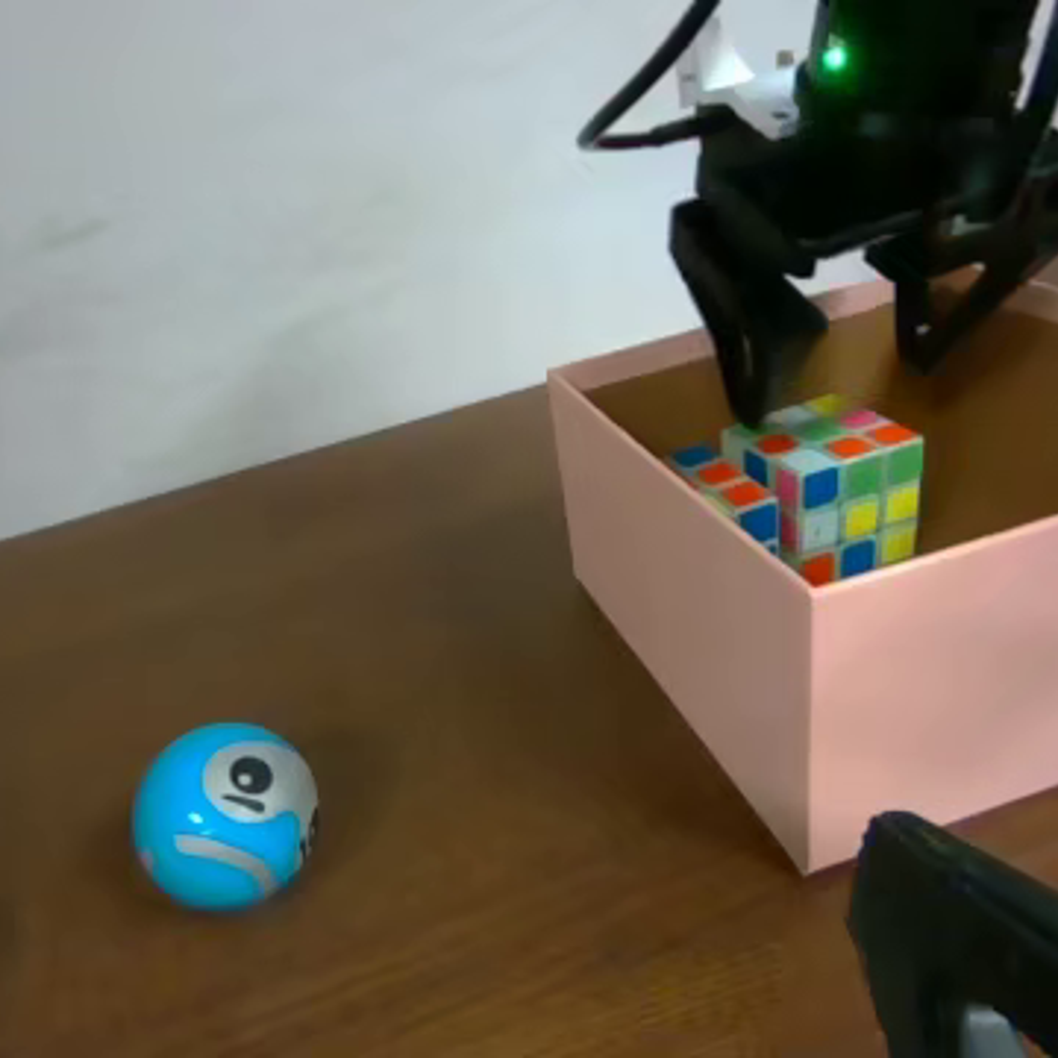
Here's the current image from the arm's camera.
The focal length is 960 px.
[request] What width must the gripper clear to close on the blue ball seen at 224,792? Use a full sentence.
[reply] The real width of the blue ball seen at 224,792 is roughly 0.056 metres.
